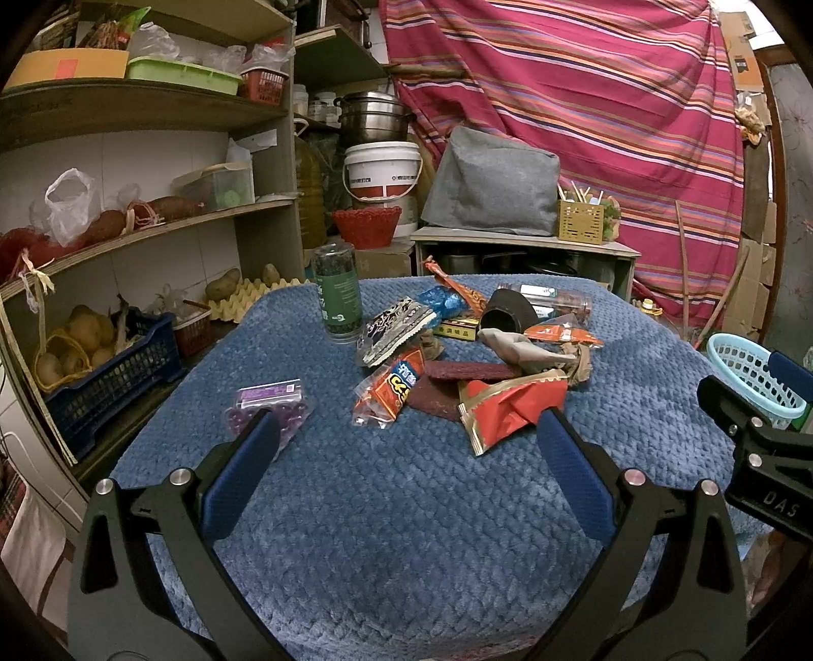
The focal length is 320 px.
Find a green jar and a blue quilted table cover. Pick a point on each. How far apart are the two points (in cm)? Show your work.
Green jar: at (338, 298), depth ≈ 40.2 cm
Blue quilted table cover: at (407, 534), depth ≈ 17.3 cm
Gap in the image plane ≈ 19.4 cm
Depth gap = 40.2 − 17.3 = 22.9 cm
Straight-line distance = √(gap in the image plane² + depth gap²) = √(19.4² + 22.9²) = 30.0 cm
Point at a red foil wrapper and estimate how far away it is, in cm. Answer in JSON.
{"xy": [508, 407], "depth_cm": 23.7}
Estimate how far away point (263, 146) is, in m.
0.81
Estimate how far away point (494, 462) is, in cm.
22.6
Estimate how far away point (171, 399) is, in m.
0.30
